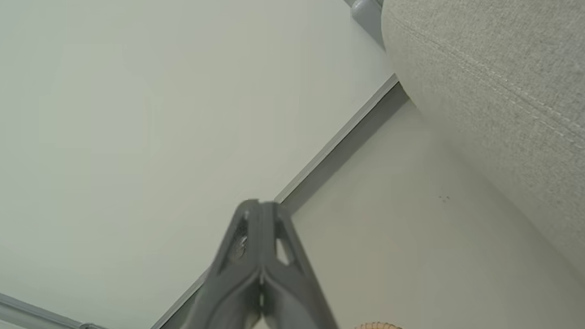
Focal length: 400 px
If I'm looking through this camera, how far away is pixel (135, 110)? 71.6 cm
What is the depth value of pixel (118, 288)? 91.0 cm
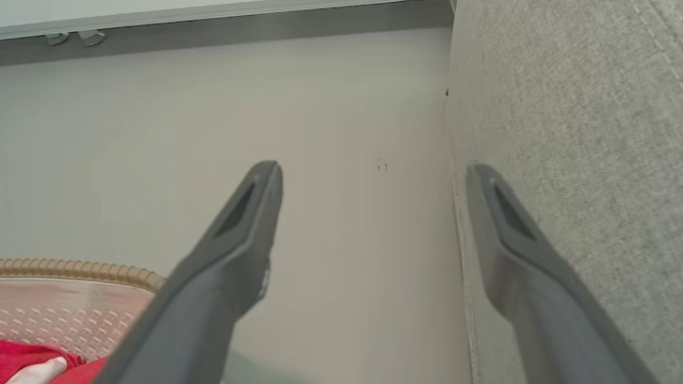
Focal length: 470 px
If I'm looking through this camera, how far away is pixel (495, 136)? 21.2 cm
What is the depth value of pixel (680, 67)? 12.4 cm
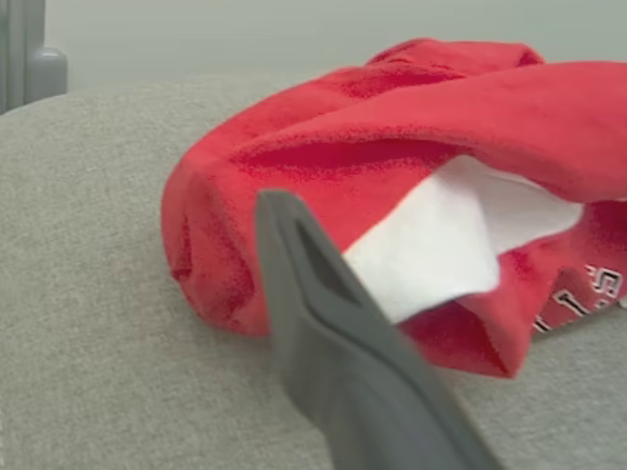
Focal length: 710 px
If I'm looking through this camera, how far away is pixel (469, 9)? 86.8 cm
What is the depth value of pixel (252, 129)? 25.1 cm
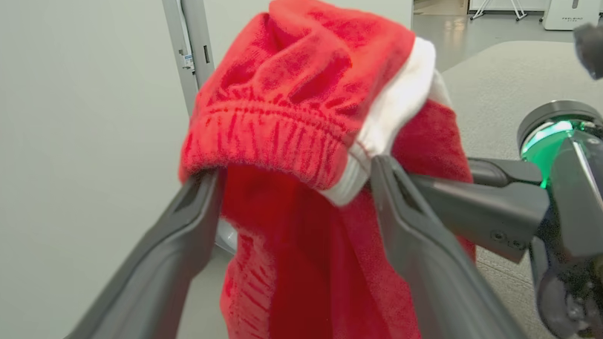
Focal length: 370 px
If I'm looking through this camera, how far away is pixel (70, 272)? 60.8 cm
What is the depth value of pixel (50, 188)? 54.8 cm
